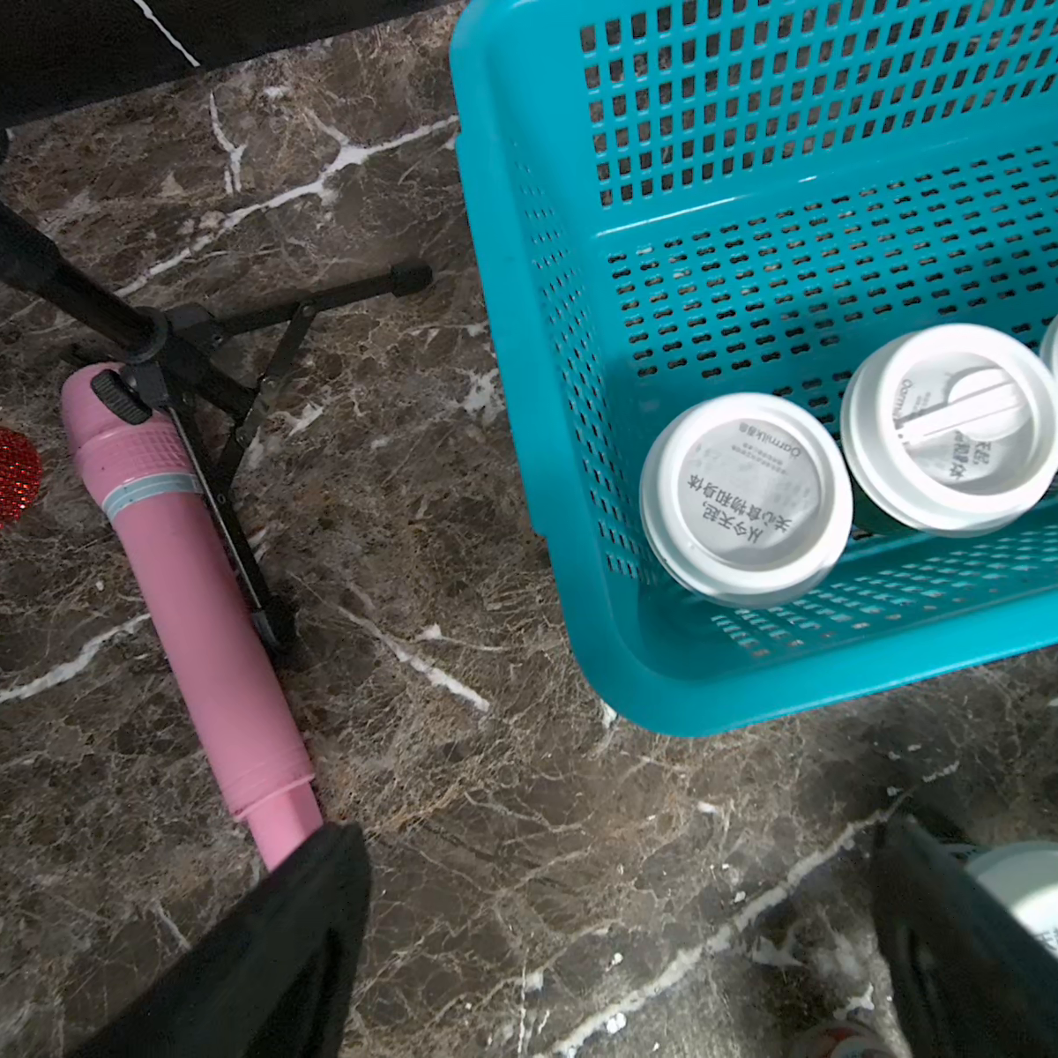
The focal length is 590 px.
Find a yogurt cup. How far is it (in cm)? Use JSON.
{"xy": [748, 479], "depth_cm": 20.8}
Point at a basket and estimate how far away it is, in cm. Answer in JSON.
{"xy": [765, 185], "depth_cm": 31.3}
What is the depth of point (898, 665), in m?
0.160
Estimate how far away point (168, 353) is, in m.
0.227
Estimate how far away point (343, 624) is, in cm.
27.6
